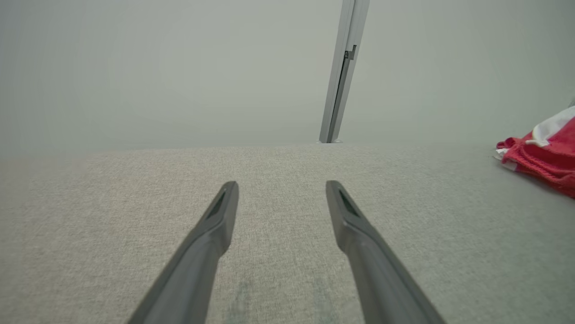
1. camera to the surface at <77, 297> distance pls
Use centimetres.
Roughly 12.4 cm.
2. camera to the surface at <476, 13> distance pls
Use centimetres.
Roughly 58.4 cm.
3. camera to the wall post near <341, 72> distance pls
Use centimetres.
Roughly 59.5 cm.
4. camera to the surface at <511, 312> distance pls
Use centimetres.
Roughly 13.7 cm.
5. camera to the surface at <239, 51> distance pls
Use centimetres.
Roughly 50.0 cm.
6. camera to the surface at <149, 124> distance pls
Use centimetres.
Roughly 53.2 cm.
